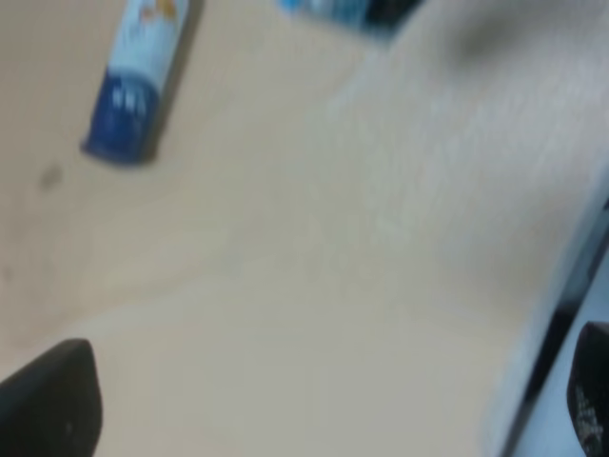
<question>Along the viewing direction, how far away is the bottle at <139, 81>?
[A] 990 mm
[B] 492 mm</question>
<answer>[B]</answer>
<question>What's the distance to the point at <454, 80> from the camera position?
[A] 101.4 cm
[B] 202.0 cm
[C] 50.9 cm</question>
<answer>[C]</answer>
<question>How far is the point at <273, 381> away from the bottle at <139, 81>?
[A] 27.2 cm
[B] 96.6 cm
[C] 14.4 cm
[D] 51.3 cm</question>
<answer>[A]</answer>
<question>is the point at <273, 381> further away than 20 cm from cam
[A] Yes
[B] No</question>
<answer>[A]</answer>
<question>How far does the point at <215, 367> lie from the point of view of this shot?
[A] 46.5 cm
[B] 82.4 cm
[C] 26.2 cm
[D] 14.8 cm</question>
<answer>[A]</answer>
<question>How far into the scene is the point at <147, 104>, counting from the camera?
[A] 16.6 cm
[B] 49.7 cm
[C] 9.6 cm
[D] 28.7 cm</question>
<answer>[B]</answer>
